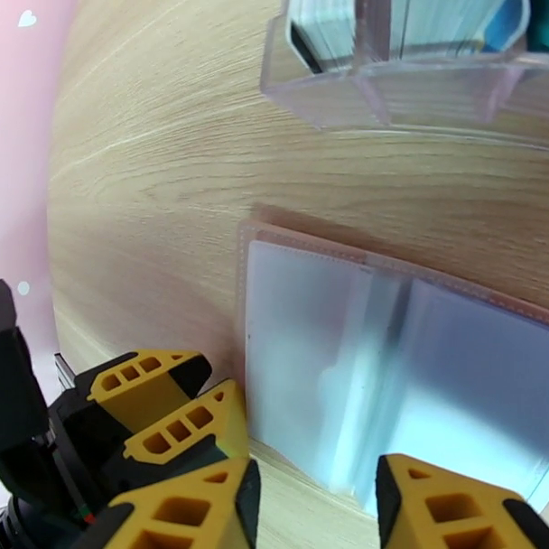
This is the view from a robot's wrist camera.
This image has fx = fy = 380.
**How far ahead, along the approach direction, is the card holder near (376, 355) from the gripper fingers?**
That'd be 45 mm.

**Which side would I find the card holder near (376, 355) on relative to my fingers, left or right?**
Easy: right.

